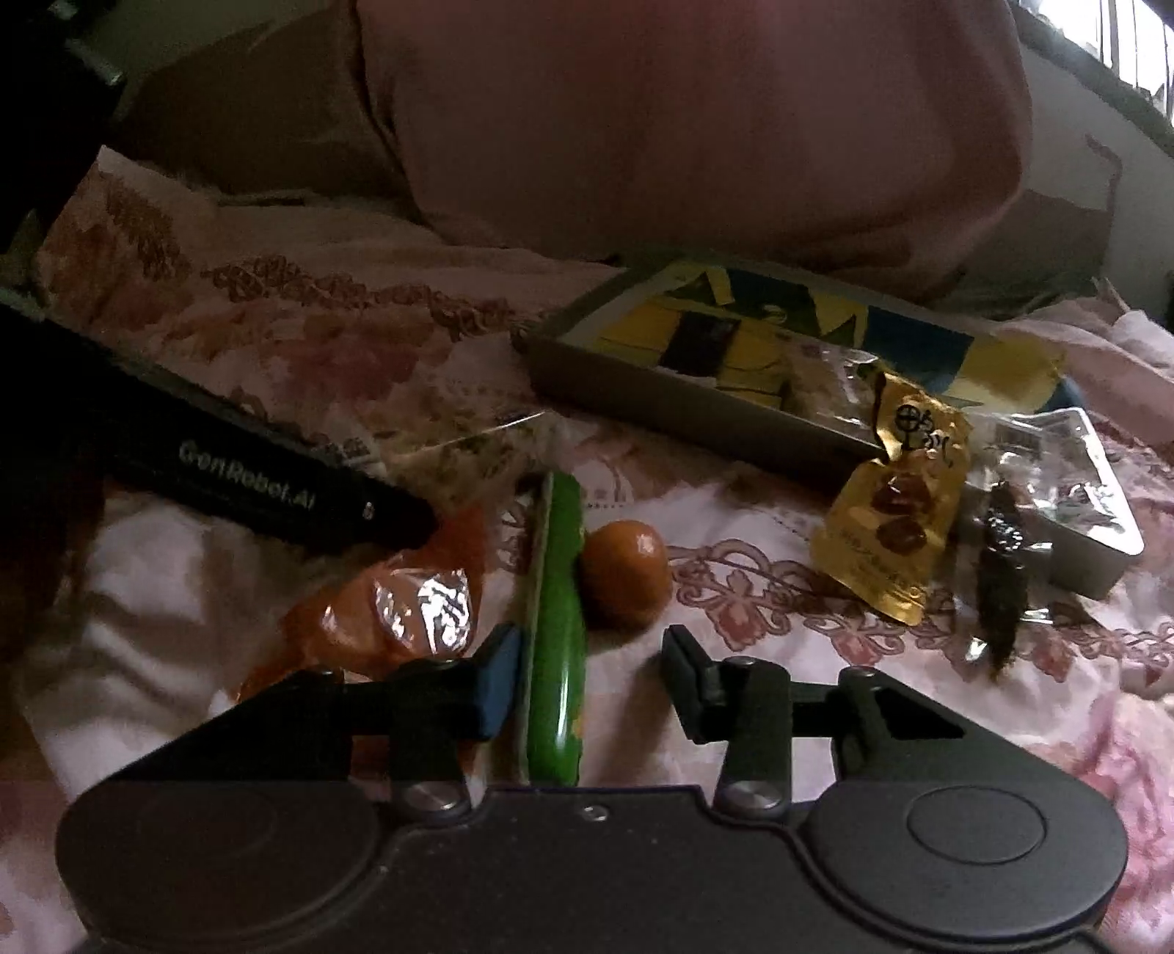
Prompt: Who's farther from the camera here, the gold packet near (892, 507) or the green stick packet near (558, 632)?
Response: the gold packet

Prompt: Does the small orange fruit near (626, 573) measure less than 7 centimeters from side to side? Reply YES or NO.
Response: YES

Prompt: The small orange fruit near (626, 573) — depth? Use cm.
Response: roughly 16.5 centimeters

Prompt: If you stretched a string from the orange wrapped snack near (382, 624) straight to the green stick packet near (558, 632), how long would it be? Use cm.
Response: roughly 4.8 centimeters

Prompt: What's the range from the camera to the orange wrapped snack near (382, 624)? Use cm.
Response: roughly 13.5 centimeters

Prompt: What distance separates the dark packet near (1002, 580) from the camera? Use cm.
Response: roughly 17.2 centimeters

